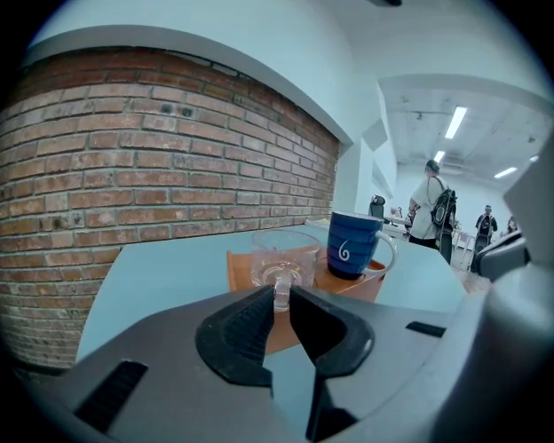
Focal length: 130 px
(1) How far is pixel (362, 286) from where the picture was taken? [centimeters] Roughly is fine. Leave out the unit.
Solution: 15
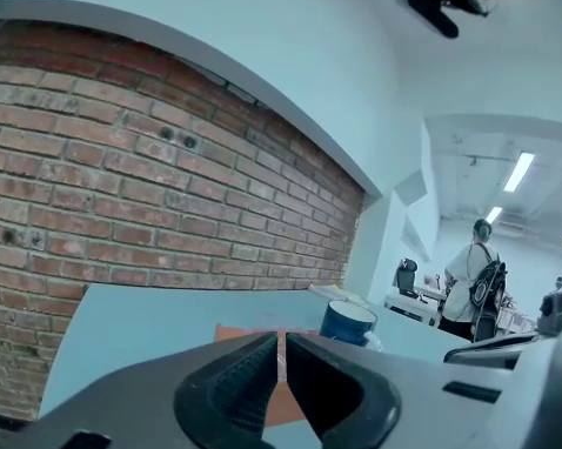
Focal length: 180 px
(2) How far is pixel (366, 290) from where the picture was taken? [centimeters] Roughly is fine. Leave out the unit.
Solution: 96
